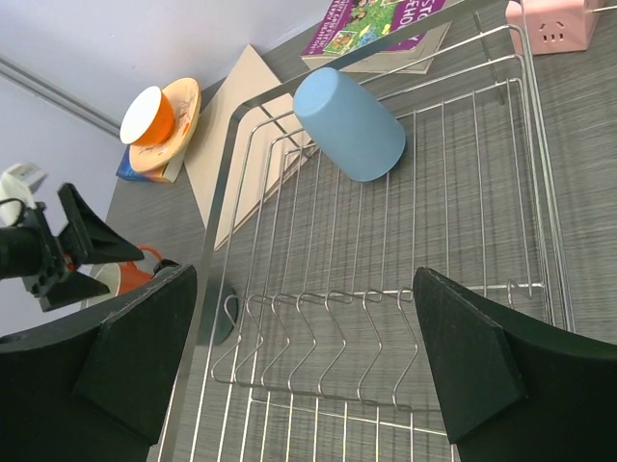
Input: will need to grip the matte light-blue cup @ column 357, row 132, how wide is it
Output: 0.07 meters
Input: Hey, which is nearer the camera, the matte light-blue cup @ column 357, row 132 or the orange cup @ column 148, row 122?
Output: the matte light-blue cup
Input: At what distance from the camera does the mug @ column 120, row 276 appear?
Output: 0.49 meters
